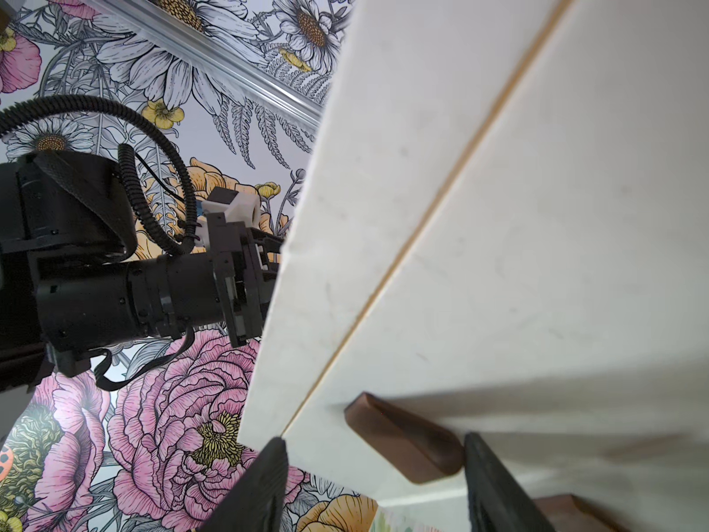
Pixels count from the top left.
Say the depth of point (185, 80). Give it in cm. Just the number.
62.0
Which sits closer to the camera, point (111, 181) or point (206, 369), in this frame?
point (111, 181)
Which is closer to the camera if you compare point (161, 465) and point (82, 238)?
point (82, 238)
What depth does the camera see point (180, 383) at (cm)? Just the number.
55.7
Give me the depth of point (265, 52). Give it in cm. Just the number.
54.4
